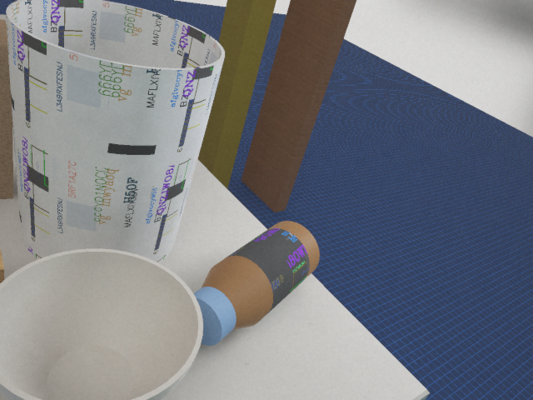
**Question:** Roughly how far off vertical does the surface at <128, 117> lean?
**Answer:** 2°

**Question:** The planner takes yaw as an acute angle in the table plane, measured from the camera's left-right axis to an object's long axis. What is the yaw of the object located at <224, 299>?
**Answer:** 56°

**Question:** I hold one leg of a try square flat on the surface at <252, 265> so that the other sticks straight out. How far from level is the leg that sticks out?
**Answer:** 84°

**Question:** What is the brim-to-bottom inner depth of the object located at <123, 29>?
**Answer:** 13.3cm

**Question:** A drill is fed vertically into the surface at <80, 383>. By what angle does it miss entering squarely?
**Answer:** 0°

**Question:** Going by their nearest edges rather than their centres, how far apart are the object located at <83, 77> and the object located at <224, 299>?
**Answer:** 4.1cm

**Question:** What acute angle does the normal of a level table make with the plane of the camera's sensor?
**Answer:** 31°

